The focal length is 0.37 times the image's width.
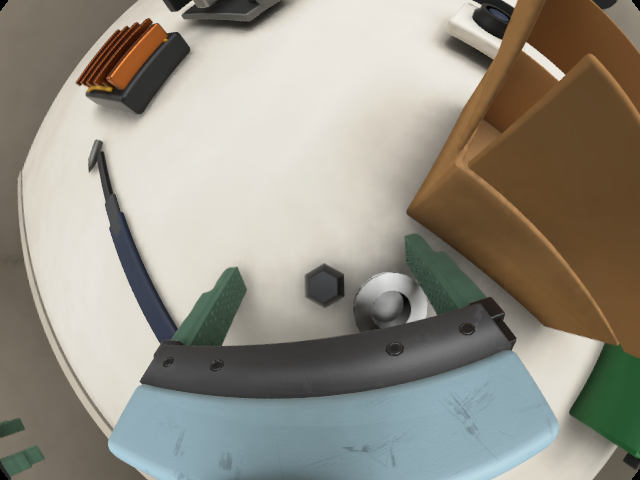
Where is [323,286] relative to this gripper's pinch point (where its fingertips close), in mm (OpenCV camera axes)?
(2, 13, -4)

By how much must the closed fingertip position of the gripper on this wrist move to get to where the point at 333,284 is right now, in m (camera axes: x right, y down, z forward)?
(0.008, 0.012, -0.005)

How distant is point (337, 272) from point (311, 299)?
0.025m

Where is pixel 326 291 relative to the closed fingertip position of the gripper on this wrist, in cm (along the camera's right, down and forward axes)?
(0.3, 1.6, -0.5)

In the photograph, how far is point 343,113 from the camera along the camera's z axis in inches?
7.16

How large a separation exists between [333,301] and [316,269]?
24mm

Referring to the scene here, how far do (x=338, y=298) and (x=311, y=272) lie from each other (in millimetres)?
24

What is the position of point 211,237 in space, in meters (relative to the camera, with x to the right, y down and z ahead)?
(-0.090, -0.002, 0.183)

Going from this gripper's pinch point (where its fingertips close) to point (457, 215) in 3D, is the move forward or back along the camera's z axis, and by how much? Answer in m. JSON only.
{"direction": "back", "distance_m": 0.040}

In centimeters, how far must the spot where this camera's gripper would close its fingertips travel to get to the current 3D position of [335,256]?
2.1

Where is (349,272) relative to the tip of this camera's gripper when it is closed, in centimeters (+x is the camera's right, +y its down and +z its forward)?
(2.0, 0.7, 1.5)

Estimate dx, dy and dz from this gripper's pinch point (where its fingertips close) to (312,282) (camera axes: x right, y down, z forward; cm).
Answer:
(-0.5, 1.1, -0.3)

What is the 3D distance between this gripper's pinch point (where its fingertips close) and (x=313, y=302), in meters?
0.034

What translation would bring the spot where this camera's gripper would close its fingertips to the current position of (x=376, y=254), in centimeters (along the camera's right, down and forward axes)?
(4.0, -0.6, 1.4)

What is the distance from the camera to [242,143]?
190 mm

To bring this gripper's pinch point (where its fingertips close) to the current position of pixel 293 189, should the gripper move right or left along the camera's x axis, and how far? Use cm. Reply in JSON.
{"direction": "left", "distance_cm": 2.1}

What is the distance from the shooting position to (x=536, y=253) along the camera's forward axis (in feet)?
0.262

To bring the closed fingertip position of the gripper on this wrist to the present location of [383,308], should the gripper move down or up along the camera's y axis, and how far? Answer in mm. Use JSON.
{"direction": "down", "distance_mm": 33}

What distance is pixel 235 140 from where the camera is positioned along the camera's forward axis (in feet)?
0.627

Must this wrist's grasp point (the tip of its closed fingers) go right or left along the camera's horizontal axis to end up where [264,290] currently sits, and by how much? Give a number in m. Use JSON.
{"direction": "left", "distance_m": 0.043}
